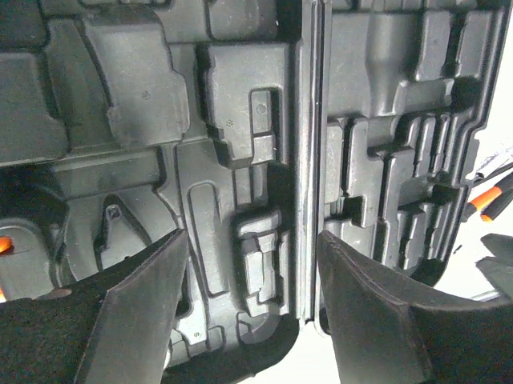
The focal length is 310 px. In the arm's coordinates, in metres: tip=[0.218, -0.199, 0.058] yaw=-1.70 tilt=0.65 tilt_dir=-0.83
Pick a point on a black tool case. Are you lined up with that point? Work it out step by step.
Black tool case: pixel (255, 126)
Going straight down, the gripper lands at: (222, 205)
Offset right in the image ≈ 0.015 m
Offset up in the image ≈ 0.046 m
Image right, in the arm's axes = (cos(yaw), sin(yaw)) = (cos(-1.70), sin(-1.70)) = (-0.129, -0.992)
Image up, in the arm's axes = (-sin(yaw), cos(yaw)) = (0.992, -0.129)
Move = offset right × image right + offset up × image up = 0.015 × (-0.129, -0.992) + 0.046 × (0.992, -0.129) = (0.044, -0.021) m
New position = tip + move = (0.218, -0.199) + (0.044, -0.021) = (0.262, -0.220) m
Distance to move = √(0.044² + (-0.021)²) = 0.049 m
Lined up (within 0.02 m)? 0.049 ≥ 0.02, so no
